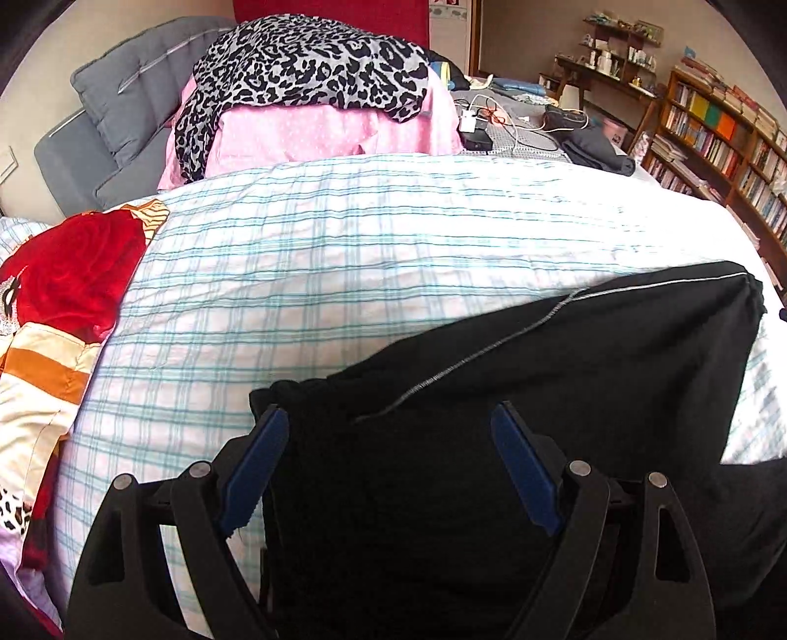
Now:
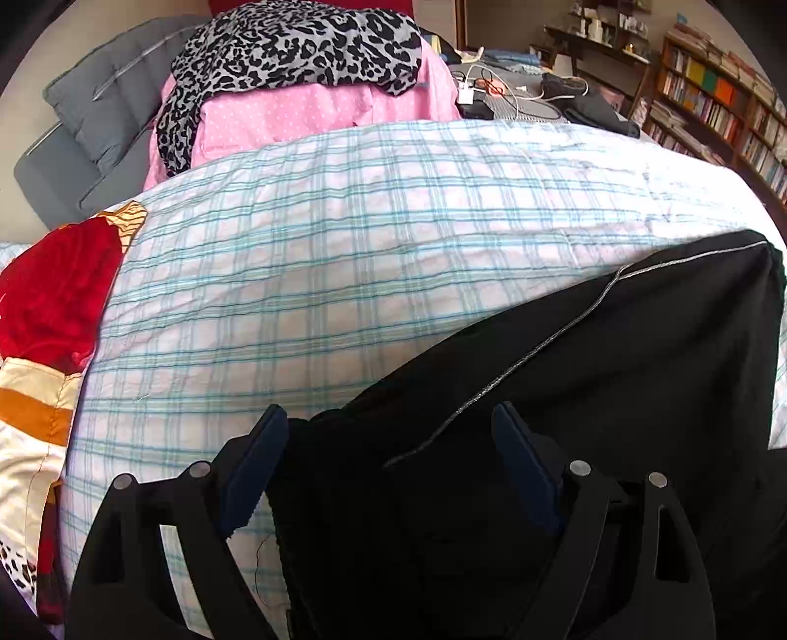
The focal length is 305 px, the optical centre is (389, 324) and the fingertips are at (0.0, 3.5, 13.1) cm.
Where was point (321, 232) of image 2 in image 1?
[320, 246]
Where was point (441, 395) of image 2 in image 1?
[402, 375]
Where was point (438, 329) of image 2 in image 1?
[407, 330]
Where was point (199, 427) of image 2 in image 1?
[207, 392]
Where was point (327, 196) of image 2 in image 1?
[328, 216]
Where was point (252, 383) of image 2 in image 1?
[255, 361]
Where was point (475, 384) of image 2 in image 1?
[432, 369]
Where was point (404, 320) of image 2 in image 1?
[380, 321]
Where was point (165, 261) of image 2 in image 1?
[185, 257]
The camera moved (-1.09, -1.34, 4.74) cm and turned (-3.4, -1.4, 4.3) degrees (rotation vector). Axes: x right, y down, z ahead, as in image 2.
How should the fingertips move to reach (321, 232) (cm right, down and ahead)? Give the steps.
In image 1: (320, 246)
Lens distortion: small
With the camera's turn undone = (320, 246) rotated by (3.4, 1.4, -4.3) degrees = (320, 232)
Shift in x = 320 - 321 = -1 px, too small to triangulate
Estimated depth ≈ 22.5 cm
Right of the camera ≈ -5.3 cm
Down from the camera ≈ -7.2 cm
Offset = (right, down, depth) - fingertips = (-5.3, -7.2, 22.5) - (0.0, 3.5, 13.1) = (-5.3, -10.7, 9.4) cm
If I closed now, would that point be between the fingertips? no
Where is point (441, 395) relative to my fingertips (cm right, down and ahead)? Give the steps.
In image 1: (402, 375)
Lens distortion: small
With the camera's turn undone = (402, 375) rotated by (3.4, 1.4, -4.3) degrees = (412, 355)
Shift in y = 355 - 395 = -40 px
Pixels from centre = 355 - 324 = 31 px
Depth = (focal length · move down - pixels from centre · move ahead) / shift = (305 · (-1.34) - 31 · 4.74) / (-40) = (-408.7 - 146.94) / (-40) = -555.64 / (-40) = 13.9 cm
Right of the camera = (x - centre x) · depth / focal length = (441 - 389) · 13.9 / 305 = 2.4 cm
Down from the camera = (y - centre y) · depth / focal length = (395 - 324) · 13.9 / 305 = 3.2 cm
Offset = (right, down, depth) - fingertips = (2.4, 3.2, 13.9) - (0.0, 3.5, 13.1) = (2.4, -0.3, 0.8) cm
If I closed now, would that point be between the fingertips? maybe
